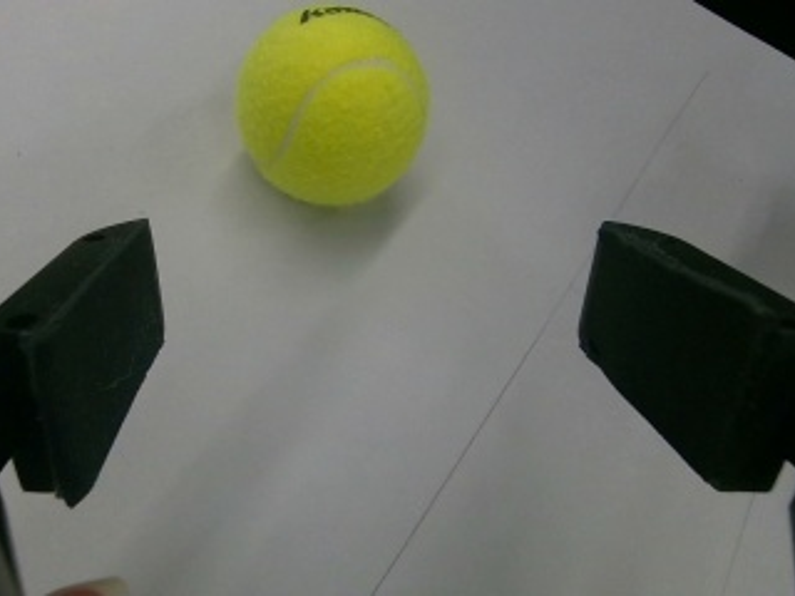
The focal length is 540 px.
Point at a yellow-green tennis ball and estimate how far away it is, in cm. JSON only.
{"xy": [331, 103], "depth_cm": 16.0}
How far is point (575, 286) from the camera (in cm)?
21.7
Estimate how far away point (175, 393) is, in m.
0.17
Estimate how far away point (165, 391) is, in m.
0.17
